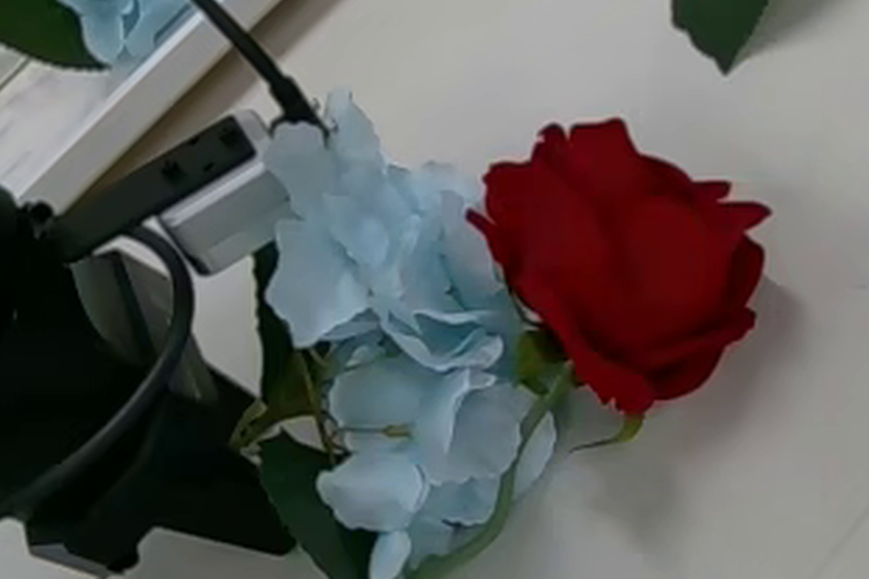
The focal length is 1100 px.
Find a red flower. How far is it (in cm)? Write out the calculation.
Pixel: (641, 281)
Endpoints: (548, 128), (719, 356)
Size in pixels = √((719 - 548)² + (356 - 128)²) = 285 px
Real size ≈ 8.3 cm
Distance from the camera = focal length · real size / size in pixels = 1100 · 8.3 / 285 = 32.0 cm
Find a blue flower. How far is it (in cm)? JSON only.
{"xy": [121, 1], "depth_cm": 62.4}
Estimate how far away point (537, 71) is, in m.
0.473
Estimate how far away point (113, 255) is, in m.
0.342
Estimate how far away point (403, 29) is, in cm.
55.2
